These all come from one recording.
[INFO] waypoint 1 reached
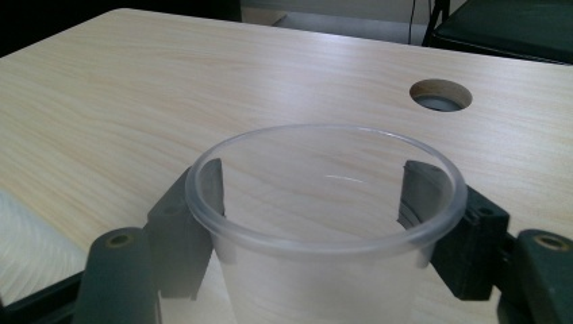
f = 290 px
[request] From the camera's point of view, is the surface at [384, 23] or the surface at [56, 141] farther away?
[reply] surface at [384, 23]
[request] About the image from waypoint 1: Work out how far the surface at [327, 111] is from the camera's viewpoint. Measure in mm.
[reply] 253
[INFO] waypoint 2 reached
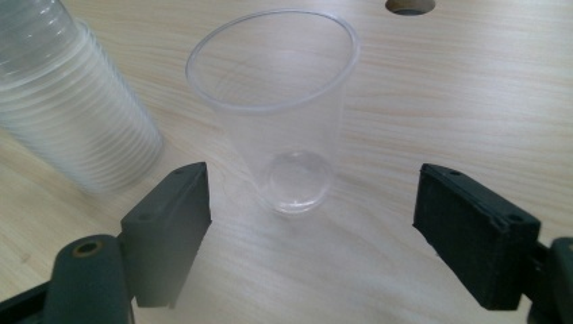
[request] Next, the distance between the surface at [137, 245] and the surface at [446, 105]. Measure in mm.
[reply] 217
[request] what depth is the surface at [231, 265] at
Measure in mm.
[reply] 162
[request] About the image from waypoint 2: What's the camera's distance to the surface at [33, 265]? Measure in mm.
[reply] 179
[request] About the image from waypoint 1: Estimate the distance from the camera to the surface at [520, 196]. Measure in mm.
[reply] 177
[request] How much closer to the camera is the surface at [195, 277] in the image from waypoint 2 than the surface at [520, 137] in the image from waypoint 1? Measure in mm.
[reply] 51
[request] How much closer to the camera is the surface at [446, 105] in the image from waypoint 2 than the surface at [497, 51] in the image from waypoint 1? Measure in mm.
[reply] 562
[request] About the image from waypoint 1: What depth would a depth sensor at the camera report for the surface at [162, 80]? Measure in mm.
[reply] 318
